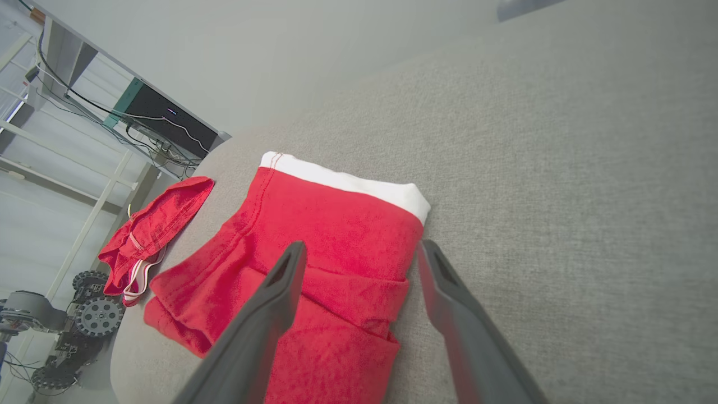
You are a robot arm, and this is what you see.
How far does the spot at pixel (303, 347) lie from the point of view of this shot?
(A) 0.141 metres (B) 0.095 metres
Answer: A
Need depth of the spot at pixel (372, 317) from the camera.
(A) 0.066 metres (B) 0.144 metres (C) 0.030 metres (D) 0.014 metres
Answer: B
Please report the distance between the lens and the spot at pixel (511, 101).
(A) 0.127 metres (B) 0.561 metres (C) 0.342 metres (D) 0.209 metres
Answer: D
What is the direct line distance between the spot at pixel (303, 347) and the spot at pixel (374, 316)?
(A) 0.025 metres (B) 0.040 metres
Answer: B
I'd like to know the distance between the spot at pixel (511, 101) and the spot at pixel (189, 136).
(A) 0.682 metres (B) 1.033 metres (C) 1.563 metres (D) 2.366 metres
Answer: C
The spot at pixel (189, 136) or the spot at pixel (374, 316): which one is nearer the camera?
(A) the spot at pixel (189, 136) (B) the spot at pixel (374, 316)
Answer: B
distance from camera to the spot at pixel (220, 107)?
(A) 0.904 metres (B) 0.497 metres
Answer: A
